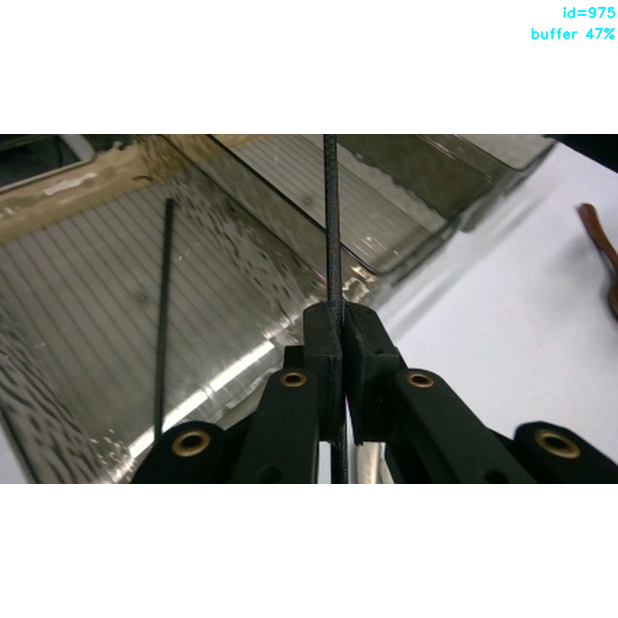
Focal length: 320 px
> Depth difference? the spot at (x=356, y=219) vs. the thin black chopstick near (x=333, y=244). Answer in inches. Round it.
8 inches
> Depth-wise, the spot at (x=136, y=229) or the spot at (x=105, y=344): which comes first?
The spot at (x=105, y=344)
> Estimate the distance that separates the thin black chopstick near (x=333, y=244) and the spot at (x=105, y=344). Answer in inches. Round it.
8 inches
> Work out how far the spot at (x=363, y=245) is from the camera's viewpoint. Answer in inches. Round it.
12 inches
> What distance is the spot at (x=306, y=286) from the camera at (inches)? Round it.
8 inches
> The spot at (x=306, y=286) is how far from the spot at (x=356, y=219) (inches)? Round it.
6 inches
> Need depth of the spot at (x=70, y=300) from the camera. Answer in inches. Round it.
9 inches
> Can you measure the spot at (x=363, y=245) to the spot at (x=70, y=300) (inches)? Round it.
10 inches
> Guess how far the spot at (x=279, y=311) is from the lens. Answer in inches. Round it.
10 inches
